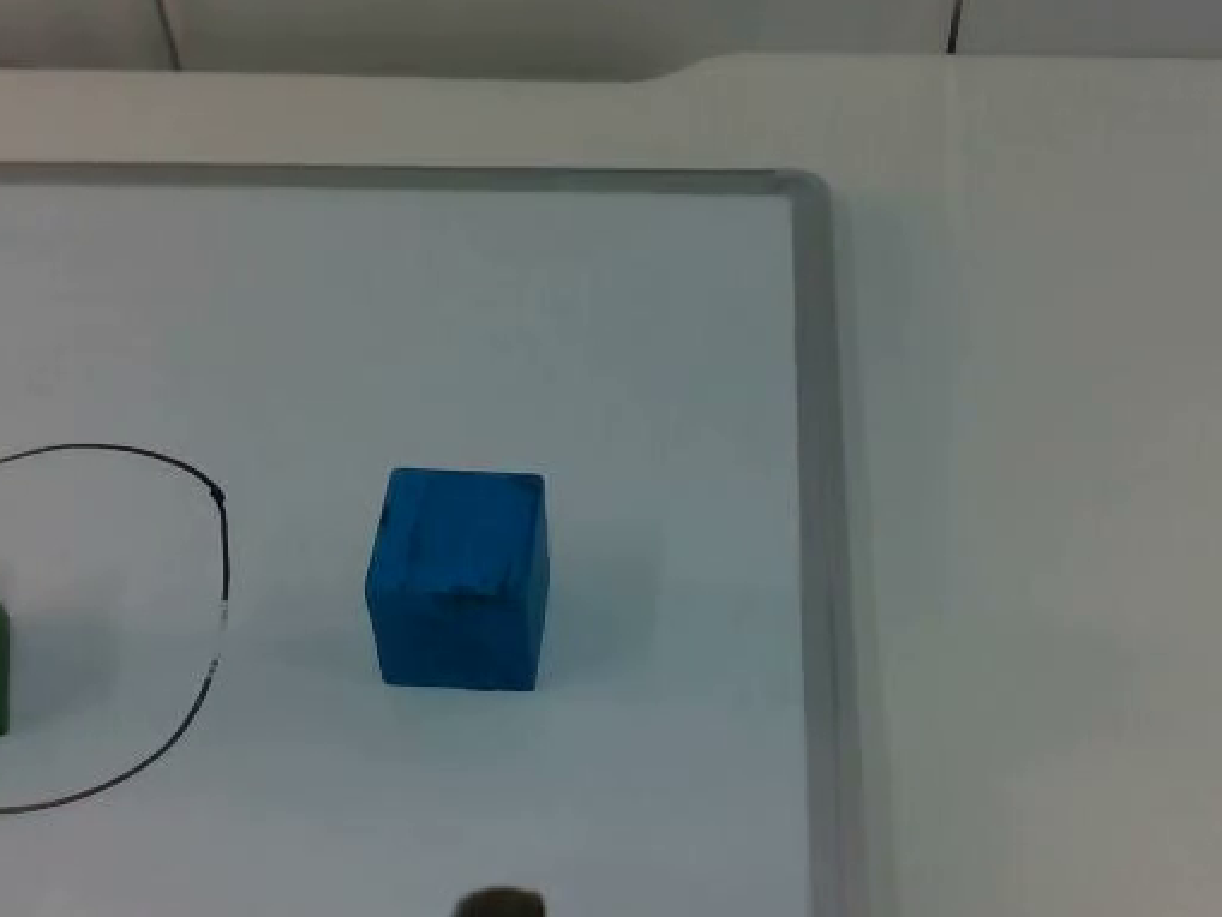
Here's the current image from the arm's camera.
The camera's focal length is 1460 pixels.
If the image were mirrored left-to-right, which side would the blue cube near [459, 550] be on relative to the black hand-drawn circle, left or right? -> left
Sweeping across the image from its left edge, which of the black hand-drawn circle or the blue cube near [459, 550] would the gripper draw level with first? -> the black hand-drawn circle
